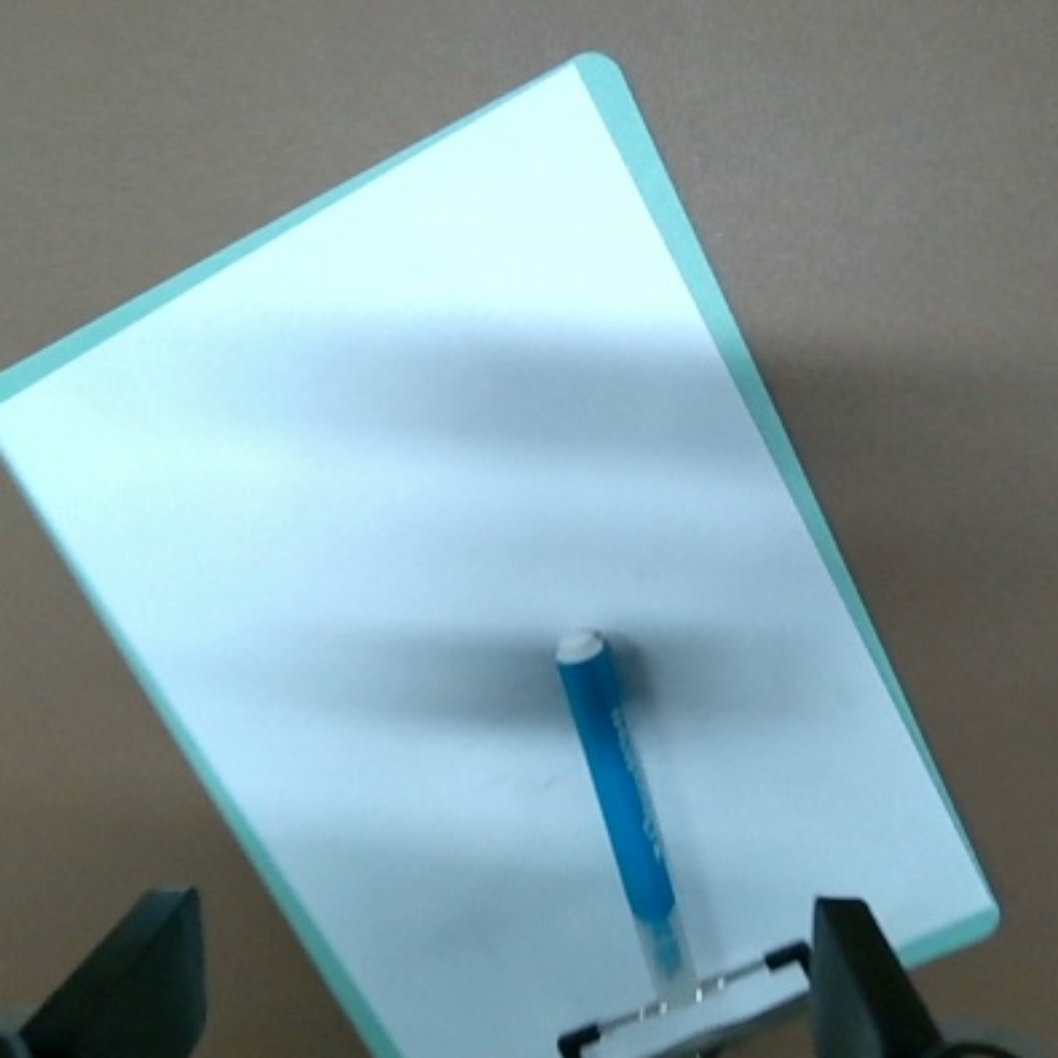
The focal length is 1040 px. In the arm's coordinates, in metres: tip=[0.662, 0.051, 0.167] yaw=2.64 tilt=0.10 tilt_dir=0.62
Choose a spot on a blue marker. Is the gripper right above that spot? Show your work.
Blue marker: pixel (582, 654)
Where the gripper would land: (569, 623)
Error right in the picture ≈ 0.005 m
Error up in the picture ≈ -0.007 m
Picture right, in the arm's axes = (cos(yaw), sin(yaw)) = (cos(2.64), sin(2.64)) = (-0.877, 0.481)
Picture up, in the arm's axes = (-sin(yaw), cos(yaw)) = (-0.481, -0.877)
Move = error right * picture right + error up * picture up = 0.005 * (-0.877, 0.481) + (-0.007) * (-0.481, -0.877) = (-0.001, 0.009) m
Target = tip + move = (0.662, 0.051) + (-0.001, 0.009) = (0.661, 0.060) m
Length of the move = sqrt((-0.001)^2 + 0.009^2) = 0.009 m
Lined up (within 0.02 m)? 0.009 < 0.02, so yes
